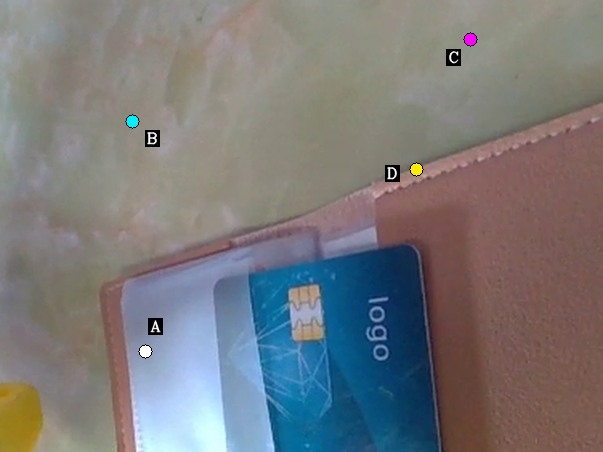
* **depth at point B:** 19 centimetres.
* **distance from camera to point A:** 18 centimetres.
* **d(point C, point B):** 11 centimetres.
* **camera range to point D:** 13 centimetres.
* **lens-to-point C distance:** 12 centimetres.
